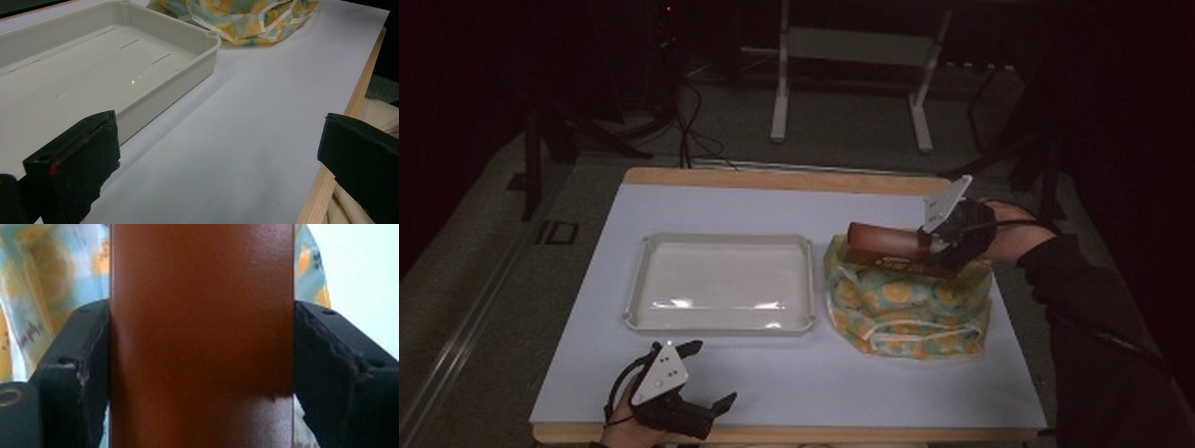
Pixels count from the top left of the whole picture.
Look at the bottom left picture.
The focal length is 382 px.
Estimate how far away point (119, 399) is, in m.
0.085
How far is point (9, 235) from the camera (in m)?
0.194
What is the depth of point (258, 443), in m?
0.084
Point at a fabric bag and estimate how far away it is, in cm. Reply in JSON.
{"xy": [4, 268], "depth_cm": 17.1}
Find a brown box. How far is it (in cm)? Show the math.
Position in the image: (200, 252)
Edge pixels: (112, 313), (293, 313)
Apparent size = 293 - 112 = 181 px
Real size ≈ 4.0 cm
Depth = focal length × real size / apparent size = 382 × 4.0 / 181 = 8.4 cm
